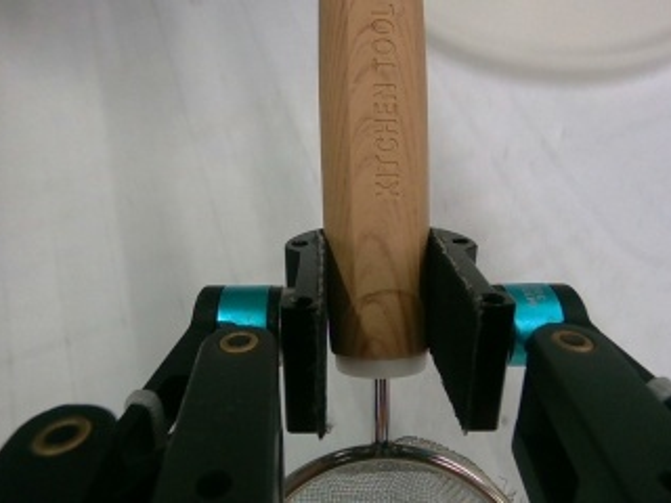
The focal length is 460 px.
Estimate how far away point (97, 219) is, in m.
0.207
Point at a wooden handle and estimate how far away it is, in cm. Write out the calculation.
Position in the image: (374, 93)
Edges: (323, 180), (426, 180)
Size in pixels = 426 - 323 = 103 px
True size: about 2.4 cm
Depth = focal length * true size / size in pixels = 460 * 2.4 / 103 = 10.7 cm
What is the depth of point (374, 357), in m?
0.097
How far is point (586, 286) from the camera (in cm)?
17.9
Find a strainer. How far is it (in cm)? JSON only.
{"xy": [407, 468], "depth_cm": 9.3}
